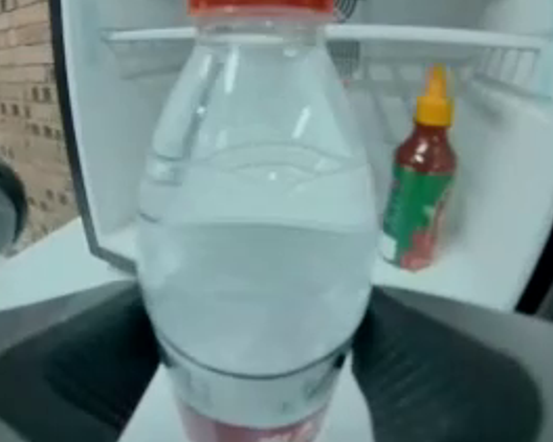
Estimate the distance between the camera and the surface at (65, 239). Use centimeters. Format: JSON
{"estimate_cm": 40.6}
Check whether the distance from the camera to the surface at (241, 42) exceeds 10 centimeters. Format: JSON
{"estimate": false}
Is the surface at (405, 275) less than 20 centimeters out from the lens? Format: JSON
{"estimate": false}
Compute the depth of the surface at (510, 17) in camera coordinates. Use centimeters. Format: JSON
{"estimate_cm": 18.5}
Along the viewing direction, how far away is the surface at (396, 315), in centimeters? Format: JSON
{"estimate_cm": 7.6}
camera to the surface at (392, 248) distance pls
Use centimeters. Format: JSON
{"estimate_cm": 28.8}
what is distance between the surface at (84, 376) and the surface at (396, 315)
Use centimeters. Format: JSON
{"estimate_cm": 7.2}
